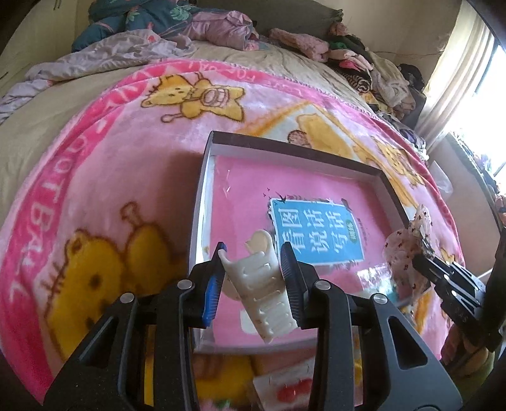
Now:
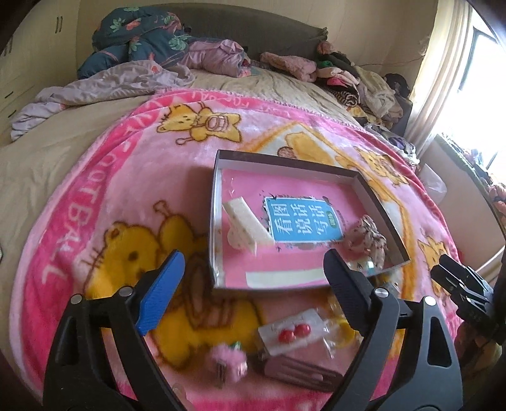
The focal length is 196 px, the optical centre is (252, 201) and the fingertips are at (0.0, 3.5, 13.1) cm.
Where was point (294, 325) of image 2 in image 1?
[297, 380]
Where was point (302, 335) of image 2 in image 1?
[305, 392]
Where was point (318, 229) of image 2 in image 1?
[336, 245]
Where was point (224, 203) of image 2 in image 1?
[216, 207]
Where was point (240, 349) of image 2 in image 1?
[230, 407]
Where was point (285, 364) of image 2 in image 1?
out of view
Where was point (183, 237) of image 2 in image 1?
[157, 256]
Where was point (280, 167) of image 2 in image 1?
[290, 156]
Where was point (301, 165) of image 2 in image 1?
[316, 156]
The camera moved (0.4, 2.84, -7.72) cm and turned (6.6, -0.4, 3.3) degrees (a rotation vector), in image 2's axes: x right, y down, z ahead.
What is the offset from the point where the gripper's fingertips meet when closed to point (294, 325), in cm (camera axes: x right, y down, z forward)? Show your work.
In image 1: (297, 380)
Lens distortion: too large to triangulate
Depth by eye ≈ 16.9 cm
Right of the camera ≈ 4.3 cm
Down from the camera ≈ 12.7 cm
From the fingertips = (right, down, depth) - fingertips = (4.3, 12.7, 16.9) - (0.0, 3.5, 13.1) = (4.3, 9.2, 3.8) cm
If I closed now, would that point be between the fingertips? no
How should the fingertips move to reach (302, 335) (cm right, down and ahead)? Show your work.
In image 1: (305, 392)
Lens distortion: too large to triangulate
Depth by eye ≈ 15.3 cm
Right of the camera ≈ 4.8 cm
Down from the camera ≈ 13.0 cm
From the fingertips = (right, down, depth) - fingertips = (4.8, 13.0, 15.3) - (0.0, 3.5, 13.1) = (4.8, 9.5, 2.2) cm
If I closed now, would that point be between the fingertips? no
